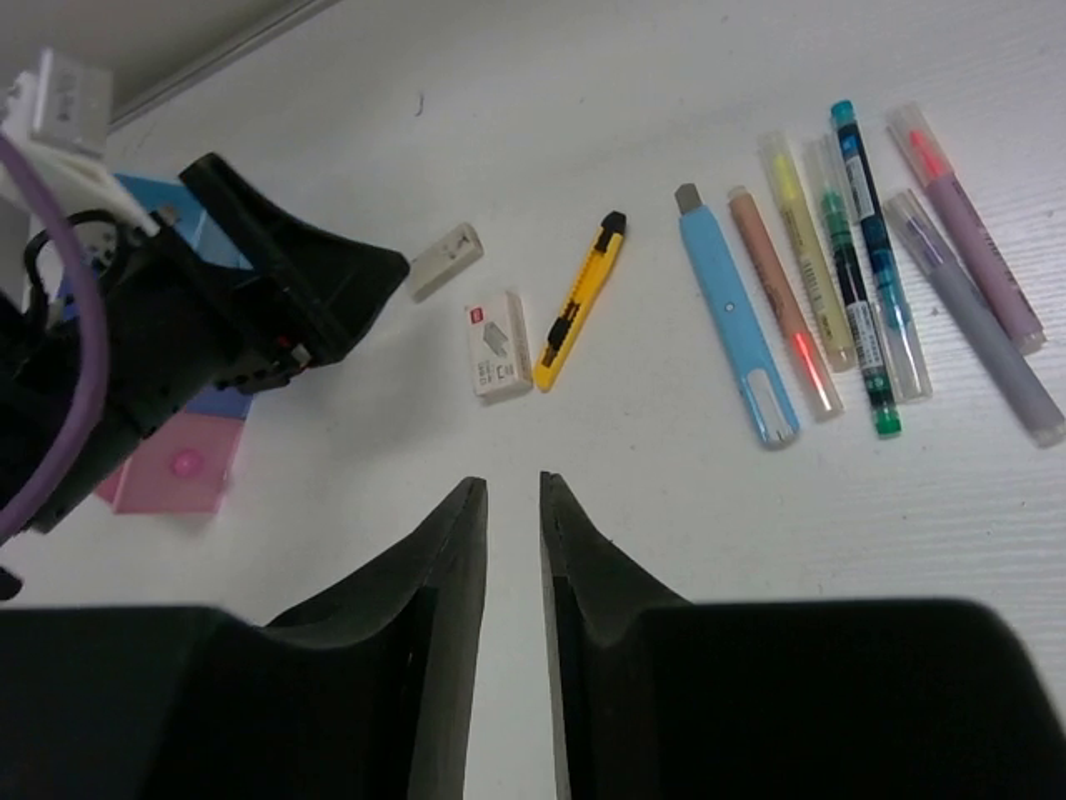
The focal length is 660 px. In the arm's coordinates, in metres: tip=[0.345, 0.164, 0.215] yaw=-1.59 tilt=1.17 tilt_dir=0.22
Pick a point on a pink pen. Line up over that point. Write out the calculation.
Pink pen: at (986, 265)
Spot straight below the gripper: (725, 523)
Offset right in the picture: about 0.117 m
Offset up in the picture: about 0.097 m
Picture right, in the arm's axes = (cos(yaw), sin(yaw)) = (cos(-1.59), sin(-1.59)) = (-0.019, -1.000)
Picture up, in the arm's axes = (-sin(yaw), cos(yaw)) = (1.000, -0.019)
Move = offset right * picture right + offset up * picture up = 0.117 * (-0.019, -1.000) + 0.097 * (1.000, -0.019) = (0.095, -0.119) m
Goal = tip + move = (0.345, 0.164) + (0.095, -0.119) = (0.440, 0.045) m
Length of the move = sqrt(0.095^2 + (-0.119)^2) = 0.152 m
Lined up before moving (within 0.02 m)? 0.152 >= 0.02, so no
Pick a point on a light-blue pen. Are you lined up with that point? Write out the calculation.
Light-blue pen: at (753, 365)
Spot straight below the gripper: (725, 523)
Offset right in the picture: about 0.022 m
Offset up in the picture: about 0.070 m
Picture right, in the arm's axes = (cos(yaw), sin(yaw)) = (cos(-1.59), sin(-1.59)) = (-0.019, -1.000)
Picture up, in the arm's axes = (-sin(yaw), cos(yaw)) = (1.000, -0.019)
Move = offset right * picture right + offset up * picture up = 0.022 * (-0.019, -1.000) + 0.070 * (1.000, -0.019) = (0.070, -0.023) m
Goal = tip + move = (0.345, 0.164) + (0.070, -0.023) = (0.415, 0.141) m
Length of the move = sqrt(0.070^2 + (-0.023)^2) = 0.074 m
Lined up (within 0.02 m)? 0.074 >= 0.02, so no
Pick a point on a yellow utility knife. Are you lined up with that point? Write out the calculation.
Yellow utility knife: at (602, 259)
Spot straight below the gripper: (725, 523)
Offset right in the picture: about -0.051 m
Offset up in the picture: about 0.140 m
Picture right, in the arm's axes = (cos(yaw), sin(yaw)) = (cos(-1.59), sin(-1.59)) = (-0.019, -1.000)
Picture up, in the arm's axes = (-sin(yaw), cos(yaw)) = (1.000, -0.019)
Move = offset right * picture right + offset up * picture up = -0.051 * (-0.019, -1.000) + 0.140 * (1.000, -0.019) = (0.141, 0.048) m
Goal = tip + move = (0.345, 0.164) + (0.141, 0.048) = (0.486, 0.212) m
Length of the move = sqrt(0.141^2 + 0.048^2) = 0.149 m
Lined up (within 0.02 m)? 0.149 >= 0.02, so no
